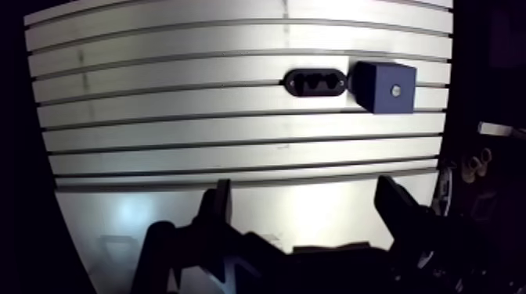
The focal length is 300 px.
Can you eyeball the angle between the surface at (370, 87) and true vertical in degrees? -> 6
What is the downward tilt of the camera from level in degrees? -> 69
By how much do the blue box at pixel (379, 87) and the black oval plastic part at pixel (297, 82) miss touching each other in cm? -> 1.0
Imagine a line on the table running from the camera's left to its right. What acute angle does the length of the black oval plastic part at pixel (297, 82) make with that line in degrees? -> 0
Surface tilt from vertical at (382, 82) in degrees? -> 87
